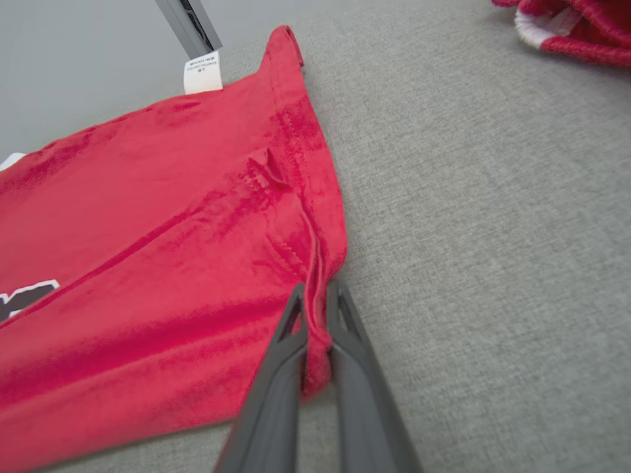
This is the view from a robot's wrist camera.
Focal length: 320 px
### is the camera less than 8 centimetres away from the garment at (158,216)
(A) Yes
(B) No
B

### How far away does point (99,456) sit from the point where this was shot?
(A) 17 centimetres
(B) 10 centimetres
(C) 6 centimetres
B

### What is the distance between the camera and point (547,159)?
(A) 40 centimetres
(B) 12 centimetres
(C) 22 centimetres
B

### Please tell me the depth of point (591,240) as seen from the camera.
(A) 32 centimetres
(B) 18 centimetres
(C) 10 centimetres
C

